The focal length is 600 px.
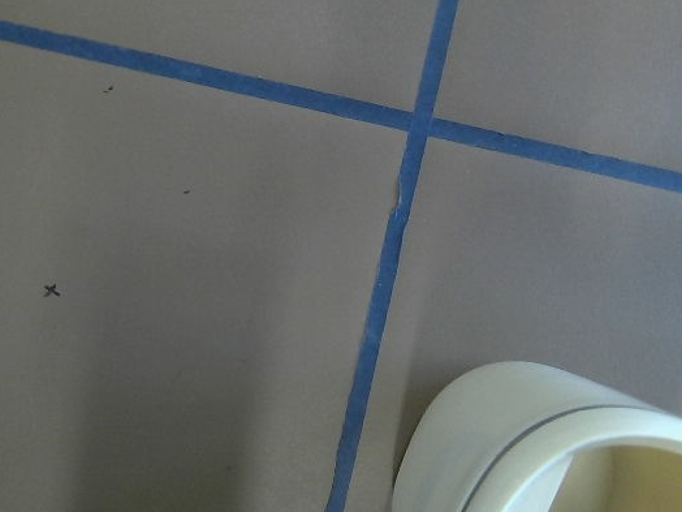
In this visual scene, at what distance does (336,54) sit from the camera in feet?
1.029

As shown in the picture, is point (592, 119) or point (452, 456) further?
point (592, 119)

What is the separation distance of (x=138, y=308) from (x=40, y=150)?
95 mm

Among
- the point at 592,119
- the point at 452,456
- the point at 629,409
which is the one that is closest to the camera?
the point at 629,409

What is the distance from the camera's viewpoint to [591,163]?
317 millimetres

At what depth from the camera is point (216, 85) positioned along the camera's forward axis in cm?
31.2

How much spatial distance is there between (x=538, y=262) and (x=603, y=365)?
0.065 metres

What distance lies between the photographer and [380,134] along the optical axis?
315 mm

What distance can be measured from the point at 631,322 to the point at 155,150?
0.266 metres

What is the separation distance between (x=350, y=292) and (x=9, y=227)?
7.06 inches

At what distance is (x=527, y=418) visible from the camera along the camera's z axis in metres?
0.201

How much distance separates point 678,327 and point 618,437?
0.559 feet

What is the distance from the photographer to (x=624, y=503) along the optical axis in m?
0.310

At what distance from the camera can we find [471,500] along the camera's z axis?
188mm

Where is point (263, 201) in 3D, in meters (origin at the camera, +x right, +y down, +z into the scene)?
(-0.040, -0.028, 0.313)

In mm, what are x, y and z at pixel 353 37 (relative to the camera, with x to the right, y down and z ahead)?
(6, -113, 314)

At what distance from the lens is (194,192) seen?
1.026 ft

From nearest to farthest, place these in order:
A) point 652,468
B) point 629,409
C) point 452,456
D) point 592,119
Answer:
1. point 629,409
2. point 452,456
3. point 652,468
4. point 592,119

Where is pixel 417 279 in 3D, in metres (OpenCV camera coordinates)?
(0.040, 0.012, 0.316)

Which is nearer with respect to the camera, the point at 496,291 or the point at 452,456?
the point at 452,456

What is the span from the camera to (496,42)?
0.315m

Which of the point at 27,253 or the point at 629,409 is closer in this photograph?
the point at 629,409

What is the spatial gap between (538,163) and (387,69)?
0.093 m
